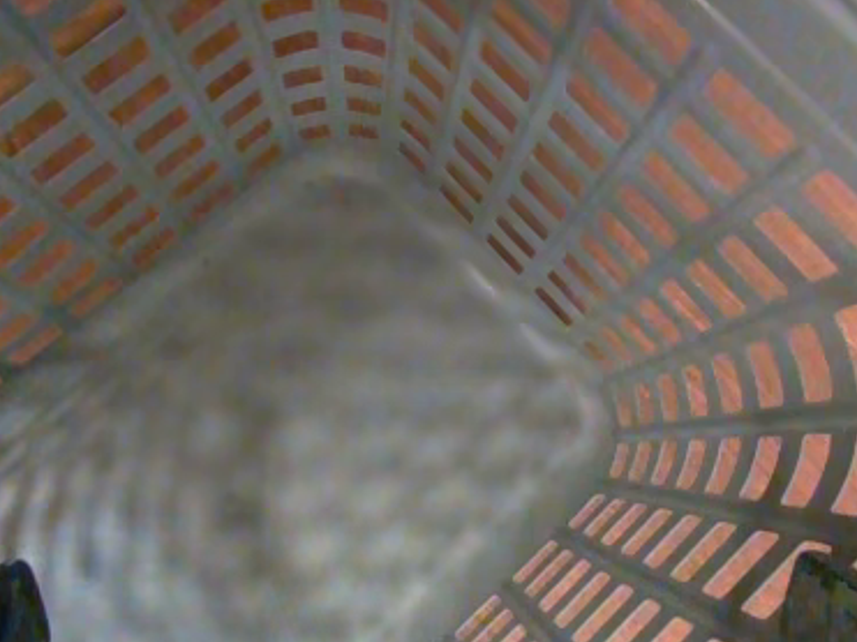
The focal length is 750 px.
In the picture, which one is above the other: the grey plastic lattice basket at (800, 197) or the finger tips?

The grey plastic lattice basket at (800, 197).

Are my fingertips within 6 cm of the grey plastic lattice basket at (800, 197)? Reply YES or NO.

NO.

